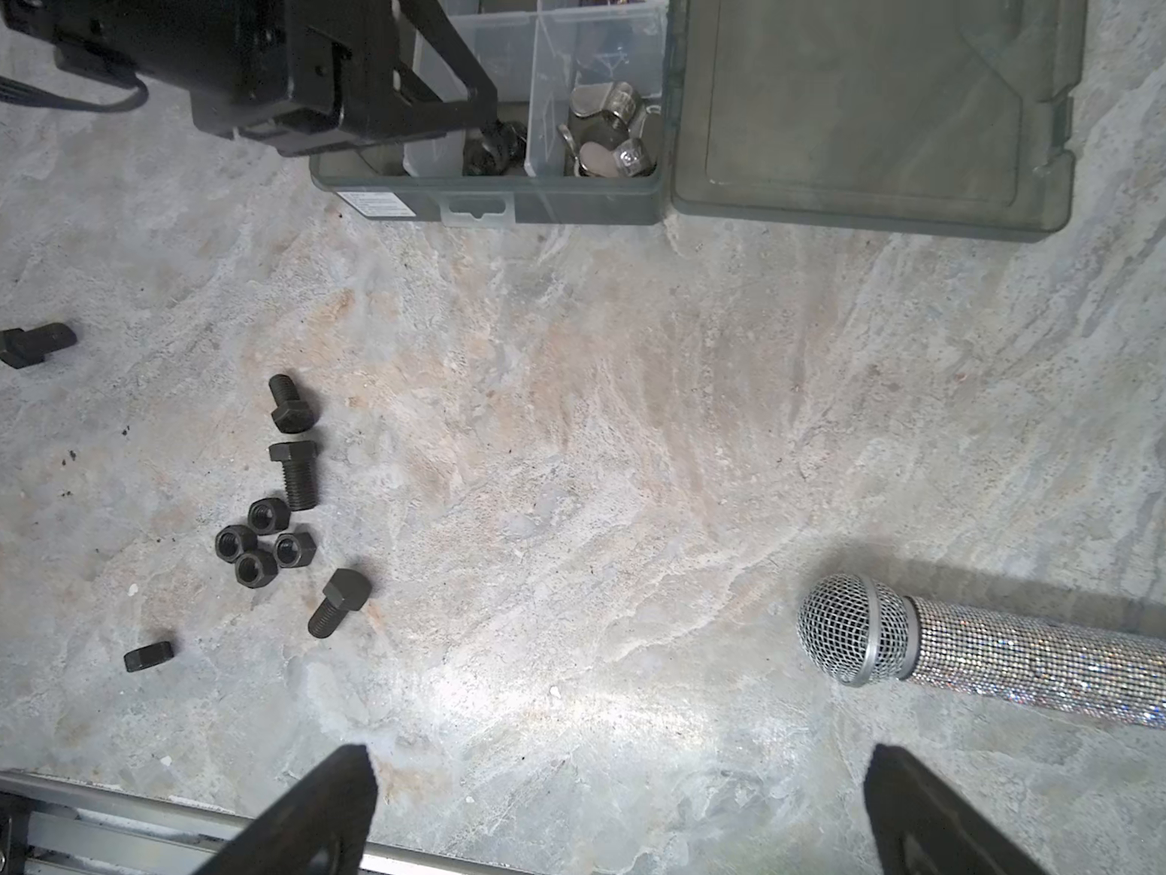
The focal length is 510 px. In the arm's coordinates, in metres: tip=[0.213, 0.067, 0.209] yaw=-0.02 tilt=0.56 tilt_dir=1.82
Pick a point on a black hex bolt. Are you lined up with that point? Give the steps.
Black hex bolt: at (348, 590)
Where the gripper would land: (671, 602)
Offset right in the picture ≈ -0.194 m
Offset up in the picture ≈ 0.006 m
Picture right, in the arm's axes = (cos(yaw), sin(yaw)) = (cos(-0.02), sin(-0.02)) = (1.000, -0.020)
Picture up, in the arm's axes = (-sin(yaw), cos(yaw)) = (0.020, 1.000)
Move = offset right × picture right + offset up × picture up = -0.194 × (1.000, -0.020) + 0.006 × (0.020, 1.000) = (-0.194, 0.010) m
New position = tip + move = (0.213, 0.067) + (-0.194, 0.010) = (0.019, 0.077) m
Length of the move = √((-0.194)² + 0.010²) = 0.194 m
Lined up (within 0.02 m)? 0.194 ≥ 0.02, so no
